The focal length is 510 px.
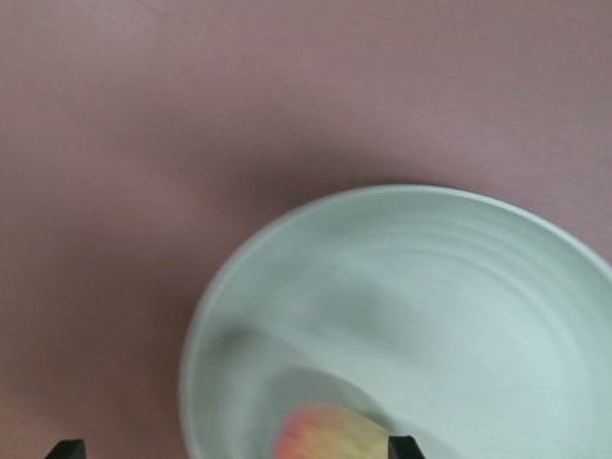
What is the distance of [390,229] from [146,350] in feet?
0.524

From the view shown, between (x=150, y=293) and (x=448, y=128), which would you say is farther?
(x=150, y=293)

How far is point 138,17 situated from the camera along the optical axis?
0.920 feet

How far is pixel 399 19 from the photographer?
248 mm

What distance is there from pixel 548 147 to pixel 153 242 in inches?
8.15

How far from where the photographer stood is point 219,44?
0.887ft

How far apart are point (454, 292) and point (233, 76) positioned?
0.157 m

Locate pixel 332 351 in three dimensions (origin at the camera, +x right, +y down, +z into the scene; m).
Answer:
(0.014, 0.064, 0.264)

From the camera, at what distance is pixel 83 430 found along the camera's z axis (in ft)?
1.013

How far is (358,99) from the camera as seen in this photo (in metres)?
0.255

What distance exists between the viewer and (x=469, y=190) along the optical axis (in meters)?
0.246

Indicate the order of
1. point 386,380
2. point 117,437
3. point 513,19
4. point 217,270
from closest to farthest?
point 513,19 → point 386,380 → point 217,270 → point 117,437

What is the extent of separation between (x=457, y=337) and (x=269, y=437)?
0.115 meters

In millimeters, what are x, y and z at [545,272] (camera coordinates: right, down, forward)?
(107, 20, 233)

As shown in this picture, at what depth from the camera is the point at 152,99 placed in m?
0.282

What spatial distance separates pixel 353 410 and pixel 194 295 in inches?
4.23

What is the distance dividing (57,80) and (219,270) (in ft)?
0.490

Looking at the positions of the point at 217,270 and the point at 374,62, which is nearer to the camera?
the point at 374,62

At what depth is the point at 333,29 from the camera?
25.6 centimetres

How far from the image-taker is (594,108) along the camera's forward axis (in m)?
0.232

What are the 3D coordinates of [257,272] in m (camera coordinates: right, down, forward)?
(-0.025, 0.023, 0.262)

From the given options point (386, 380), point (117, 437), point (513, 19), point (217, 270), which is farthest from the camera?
point (117, 437)

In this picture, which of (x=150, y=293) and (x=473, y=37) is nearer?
(x=473, y=37)
